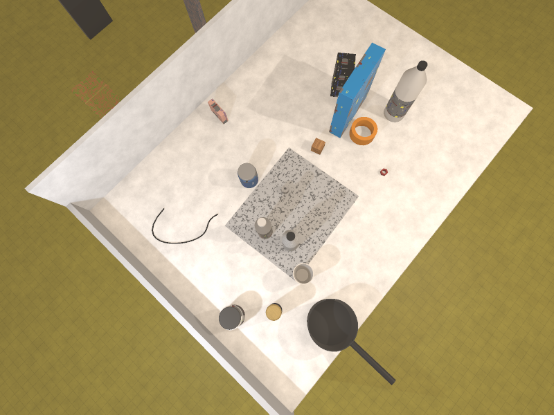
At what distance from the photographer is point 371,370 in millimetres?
1751

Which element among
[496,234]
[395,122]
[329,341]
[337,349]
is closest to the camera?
[337,349]

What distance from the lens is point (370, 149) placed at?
1.362 m

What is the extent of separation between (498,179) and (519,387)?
114.9 cm

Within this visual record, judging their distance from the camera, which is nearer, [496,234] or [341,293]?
[341,293]

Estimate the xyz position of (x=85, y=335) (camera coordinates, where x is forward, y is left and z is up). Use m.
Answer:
(1.842, 1.078, -0.723)

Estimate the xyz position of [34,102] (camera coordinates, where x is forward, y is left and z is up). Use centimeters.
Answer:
(223.1, 165.4, 72.0)

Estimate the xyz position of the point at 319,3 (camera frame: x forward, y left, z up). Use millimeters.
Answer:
(1554, -202, 968)

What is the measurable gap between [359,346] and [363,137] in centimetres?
78.8

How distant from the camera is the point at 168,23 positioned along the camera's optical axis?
7.728 feet

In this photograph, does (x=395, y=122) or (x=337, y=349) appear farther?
(x=395, y=122)

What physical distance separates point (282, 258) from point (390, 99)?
76.4 centimetres

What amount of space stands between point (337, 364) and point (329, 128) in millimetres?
1250

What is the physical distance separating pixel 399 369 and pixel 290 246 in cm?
112.7

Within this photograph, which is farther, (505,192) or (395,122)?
(505,192)

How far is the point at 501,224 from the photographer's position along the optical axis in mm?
1921

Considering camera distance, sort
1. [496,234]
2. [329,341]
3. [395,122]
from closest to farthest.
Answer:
[329,341] → [395,122] → [496,234]

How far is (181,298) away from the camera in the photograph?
123.7 centimetres

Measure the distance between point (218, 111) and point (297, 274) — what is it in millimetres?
735

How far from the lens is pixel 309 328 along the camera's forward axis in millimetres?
1192

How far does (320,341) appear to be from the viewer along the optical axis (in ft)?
3.872

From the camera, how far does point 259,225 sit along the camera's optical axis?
1.106 metres

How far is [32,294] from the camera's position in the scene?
1909mm
